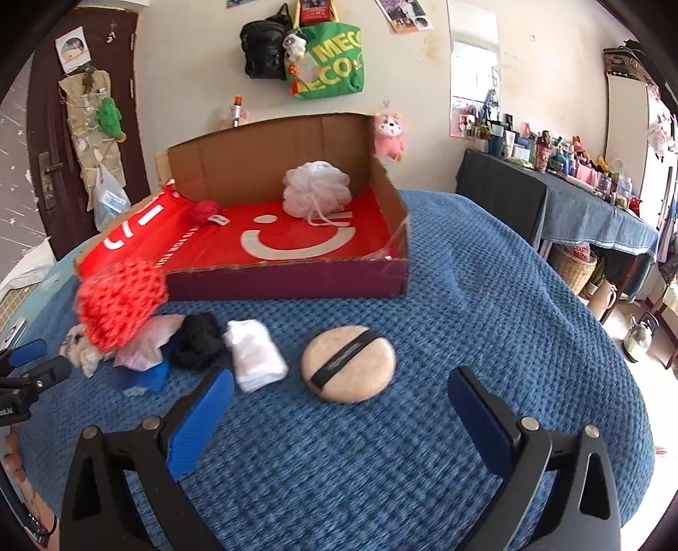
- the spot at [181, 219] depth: 353mm
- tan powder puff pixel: [352, 365]
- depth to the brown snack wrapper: Not in frame
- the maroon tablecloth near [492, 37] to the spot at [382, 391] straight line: No maroon tablecloth in this image
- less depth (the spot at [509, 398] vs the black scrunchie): The spot at [509, 398]
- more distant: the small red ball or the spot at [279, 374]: The small red ball
